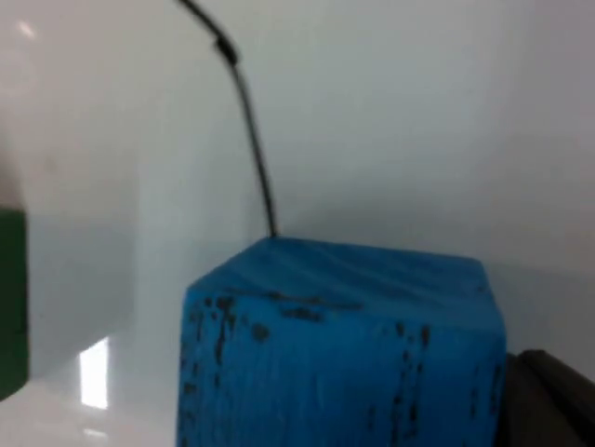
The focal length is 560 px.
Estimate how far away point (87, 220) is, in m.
0.15
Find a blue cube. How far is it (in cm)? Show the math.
Pixel: (344, 355)
Edge pixels: (180, 341), (505, 341)
Size in the image = 505 - 180 = 325 px
Real size ≈ 5.3 cm
Depth = focal length * real size / size in the image = 560 * 5.3 / 325 = 9.1 cm
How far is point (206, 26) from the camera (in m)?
0.14
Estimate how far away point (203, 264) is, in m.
0.15
